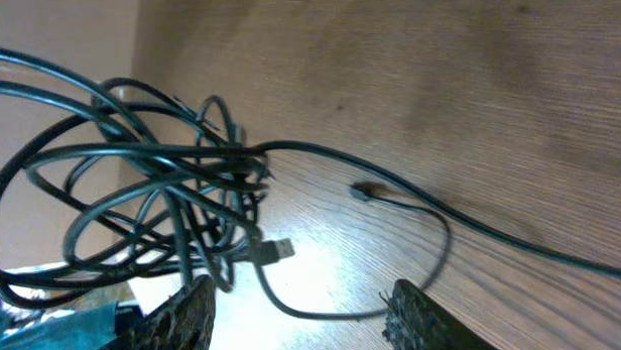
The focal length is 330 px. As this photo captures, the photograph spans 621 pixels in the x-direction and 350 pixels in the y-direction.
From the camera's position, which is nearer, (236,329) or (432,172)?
(432,172)

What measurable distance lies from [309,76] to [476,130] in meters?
0.15

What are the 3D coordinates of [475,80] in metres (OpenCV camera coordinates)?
(0.097, -0.056, 0.193)

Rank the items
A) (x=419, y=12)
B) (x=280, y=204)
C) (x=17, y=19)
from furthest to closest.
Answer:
(x=17, y=19)
(x=280, y=204)
(x=419, y=12)

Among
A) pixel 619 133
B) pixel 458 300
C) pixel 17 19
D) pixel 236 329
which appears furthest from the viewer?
pixel 17 19

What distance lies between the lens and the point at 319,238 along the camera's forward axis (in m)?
0.28

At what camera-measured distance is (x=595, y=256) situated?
0.15 metres

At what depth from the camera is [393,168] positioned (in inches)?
9.08

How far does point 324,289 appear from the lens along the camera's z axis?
27.7 centimetres

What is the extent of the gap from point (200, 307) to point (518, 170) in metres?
0.17

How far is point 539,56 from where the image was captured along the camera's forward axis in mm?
170

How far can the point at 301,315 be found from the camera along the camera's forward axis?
0.971 ft

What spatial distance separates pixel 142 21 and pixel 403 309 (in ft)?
2.49

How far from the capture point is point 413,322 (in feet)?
0.25

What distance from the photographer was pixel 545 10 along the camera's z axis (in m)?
0.17

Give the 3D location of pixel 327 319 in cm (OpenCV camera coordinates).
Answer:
(1.4, 12.0, 27.3)

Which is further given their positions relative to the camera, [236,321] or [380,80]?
[236,321]

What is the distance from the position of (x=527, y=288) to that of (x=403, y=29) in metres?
0.18

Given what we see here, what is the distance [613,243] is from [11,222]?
895 mm

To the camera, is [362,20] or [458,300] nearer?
[458,300]

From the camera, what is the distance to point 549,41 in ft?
0.55

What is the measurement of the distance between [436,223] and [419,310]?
14.6 centimetres

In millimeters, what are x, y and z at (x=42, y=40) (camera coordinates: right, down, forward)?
(-497, -249, 593)
